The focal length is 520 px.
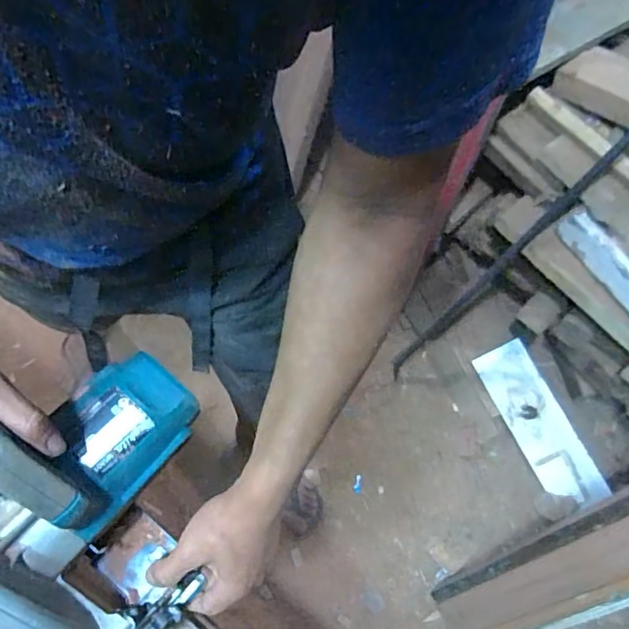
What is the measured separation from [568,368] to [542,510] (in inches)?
13.47

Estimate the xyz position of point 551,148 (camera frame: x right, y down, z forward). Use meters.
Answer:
(0.444, -0.288, 1.098)

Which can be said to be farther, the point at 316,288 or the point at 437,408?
the point at 437,408

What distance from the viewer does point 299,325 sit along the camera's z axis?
39.7 cm

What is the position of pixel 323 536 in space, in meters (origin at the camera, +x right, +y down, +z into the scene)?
(0.019, 0.513, 1.108)

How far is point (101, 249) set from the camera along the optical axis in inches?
17.61

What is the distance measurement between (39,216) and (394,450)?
3.249 ft

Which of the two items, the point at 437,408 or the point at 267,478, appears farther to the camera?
the point at 437,408

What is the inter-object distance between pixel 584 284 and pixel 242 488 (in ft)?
2.902

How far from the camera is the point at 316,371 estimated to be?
1.272ft

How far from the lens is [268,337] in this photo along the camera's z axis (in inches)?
25.34

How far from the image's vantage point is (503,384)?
1.274m

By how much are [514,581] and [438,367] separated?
0.548 meters

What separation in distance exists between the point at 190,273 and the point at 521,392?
96.1 centimetres

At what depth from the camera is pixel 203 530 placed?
15.30 inches

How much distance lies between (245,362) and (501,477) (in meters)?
0.807

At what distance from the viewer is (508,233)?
1110 millimetres

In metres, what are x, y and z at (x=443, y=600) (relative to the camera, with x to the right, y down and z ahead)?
(0.273, 0.607, 1.004)

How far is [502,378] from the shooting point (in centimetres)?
127.9

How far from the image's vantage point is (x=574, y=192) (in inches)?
41.05
